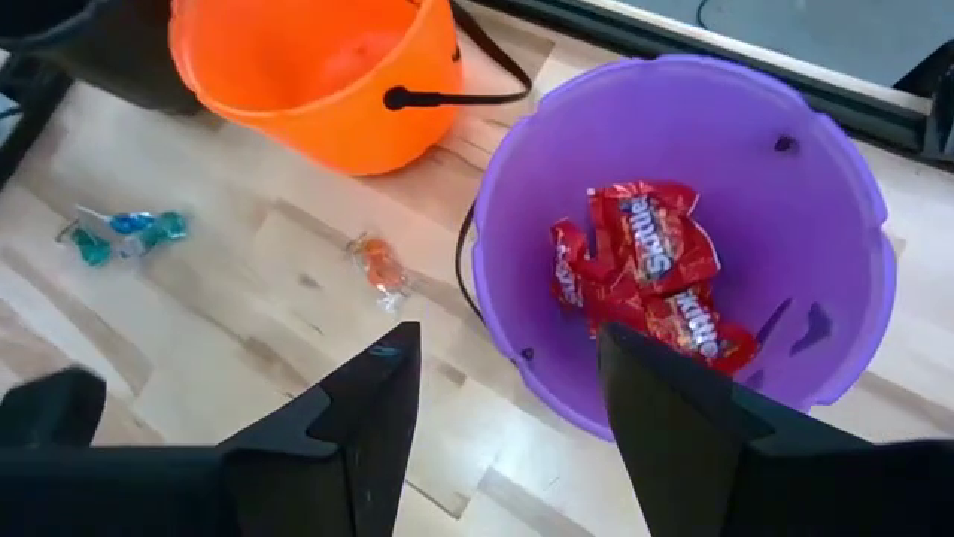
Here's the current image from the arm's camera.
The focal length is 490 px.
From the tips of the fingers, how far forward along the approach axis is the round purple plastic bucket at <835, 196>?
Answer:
11.7 centimetres
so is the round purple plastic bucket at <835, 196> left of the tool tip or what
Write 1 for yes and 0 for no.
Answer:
0
